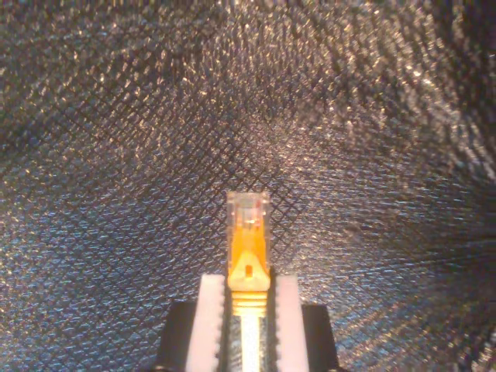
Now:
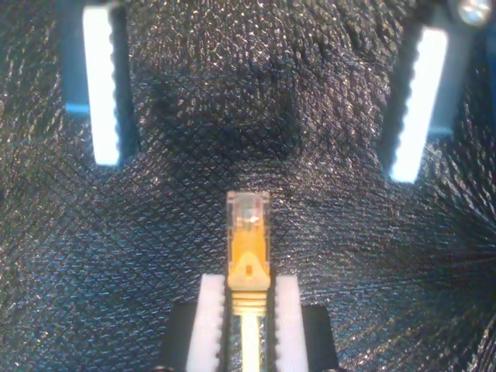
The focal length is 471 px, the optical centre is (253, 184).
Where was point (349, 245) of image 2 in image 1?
[348, 223]
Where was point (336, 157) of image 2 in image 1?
[334, 121]
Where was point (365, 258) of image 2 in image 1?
[366, 238]
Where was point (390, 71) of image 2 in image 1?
[401, 14]
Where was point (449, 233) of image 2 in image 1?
[464, 208]
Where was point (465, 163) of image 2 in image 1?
[486, 127]
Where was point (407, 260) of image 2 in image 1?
[414, 240]
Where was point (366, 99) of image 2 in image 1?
[372, 49]
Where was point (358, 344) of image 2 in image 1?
[356, 334]
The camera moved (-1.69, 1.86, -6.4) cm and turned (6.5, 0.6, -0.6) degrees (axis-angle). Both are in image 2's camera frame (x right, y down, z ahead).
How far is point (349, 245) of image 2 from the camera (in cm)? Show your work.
In image 1: (348, 223)
Lens distortion: small
With the camera's turn undone = (348, 223) rotated by (-6.5, -0.6, 0.6) degrees = (344, 278)
Disparity in y = 278 - 245 = 33 px
Pixels from centre = 278 - 184 = 94 px
Depth = (focal length · move down - pixels from centre · move ahead) / disparity = (471 · 1.86 - 94 · (-6.4)) / 33 = (876.06 - (-601.6)) / 33 = 1477.66 / 33 = 44.8 cm
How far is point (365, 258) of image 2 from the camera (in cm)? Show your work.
In image 1: (366, 238)
Lens distortion: small
With the camera's turn undone = (366, 238) rotated by (-6.5, -0.6, 0.6) degrees = (362, 294)
Disparity in y = 294 - 258 = 36 px
Pixels from centre = 294 - 184 = 110 px
Depth = (focal length · move down - pixels from centre · move ahead) / disparity = (471 · 1.86 - 110 · (-6.4)) / 36 = (876.06 - (-704)) / 36 = 1580.06 / 36 = 43.9 cm
